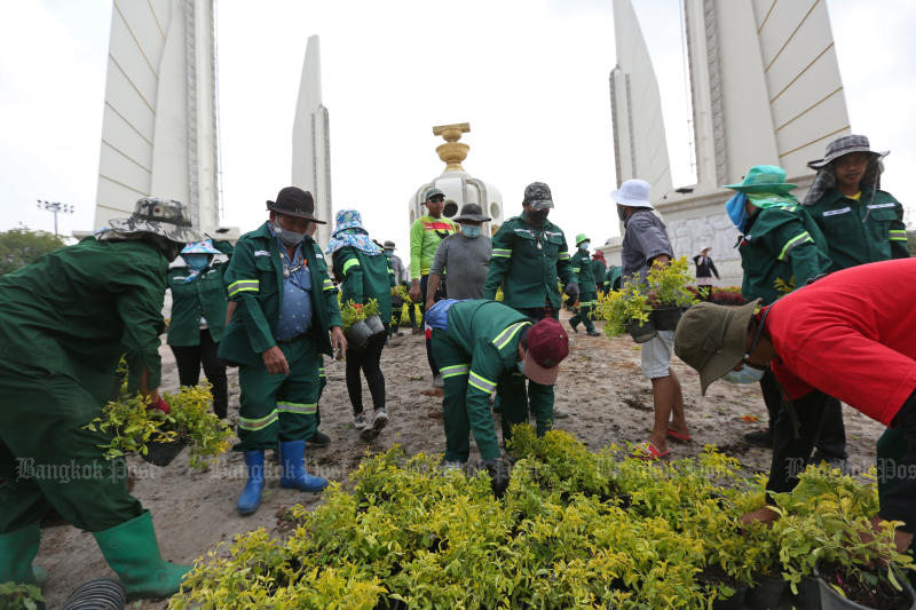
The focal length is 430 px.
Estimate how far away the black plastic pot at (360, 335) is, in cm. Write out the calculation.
Opposite edges: (359, 320), (359, 349)
True size ≈ 26.5 cm
Apparent size = 349 - 320 = 29 px
Depth = focal length × true size / apparent size = 430 × 26.5 / 29 = 392.9 cm
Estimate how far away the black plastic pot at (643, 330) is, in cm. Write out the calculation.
Opposite edges: (627, 331), (656, 331)
True size ≈ 22.3 cm
Apparent size = 656 - 627 = 29 px
Depth = focal length × true size / apparent size = 430 × 22.3 / 29 = 330.7 cm
